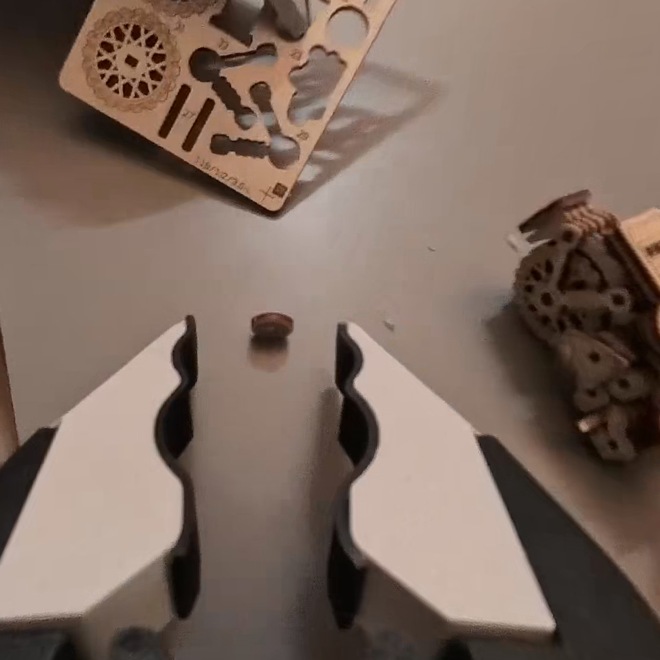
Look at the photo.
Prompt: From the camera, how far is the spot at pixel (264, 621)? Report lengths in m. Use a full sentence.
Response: Along the camera's viewing axis, the spot at pixel (264, 621) is 0.133 meters out.

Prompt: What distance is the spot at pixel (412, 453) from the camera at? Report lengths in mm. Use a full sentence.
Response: From the lens, the spot at pixel (412, 453) is about 89 millimeters away.

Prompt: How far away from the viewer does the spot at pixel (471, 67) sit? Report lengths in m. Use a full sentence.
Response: The camera is separated from the spot at pixel (471, 67) by 0.237 meters.

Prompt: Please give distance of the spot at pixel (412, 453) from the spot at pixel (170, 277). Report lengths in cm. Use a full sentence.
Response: Measured in 3D, the distance from the spot at pixel (412, 453) to the spot at pixel (170, 277) is 11.5 centimeters.

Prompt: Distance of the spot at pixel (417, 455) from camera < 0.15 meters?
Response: yes

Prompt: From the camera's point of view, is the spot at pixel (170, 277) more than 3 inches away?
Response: yes

